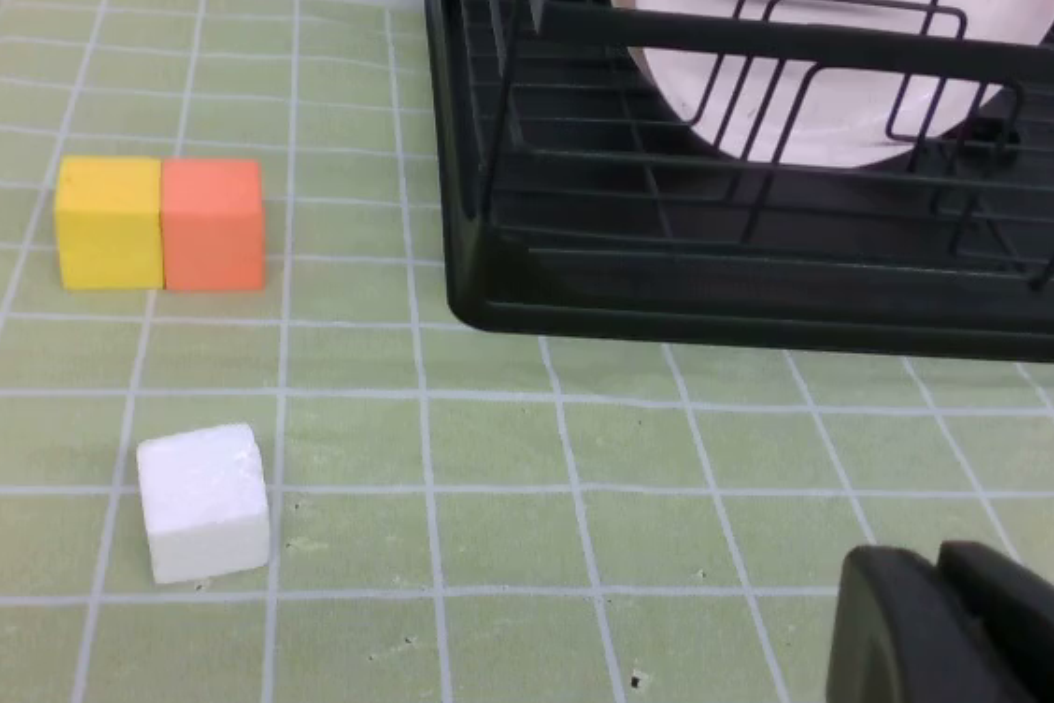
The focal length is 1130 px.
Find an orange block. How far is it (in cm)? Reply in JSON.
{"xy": [213, 215], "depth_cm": 41.0}
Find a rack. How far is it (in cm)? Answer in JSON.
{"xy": [557, 120], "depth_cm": 53.0}
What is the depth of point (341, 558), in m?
0.341
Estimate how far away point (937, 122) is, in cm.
52.7
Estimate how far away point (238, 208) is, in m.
0.412
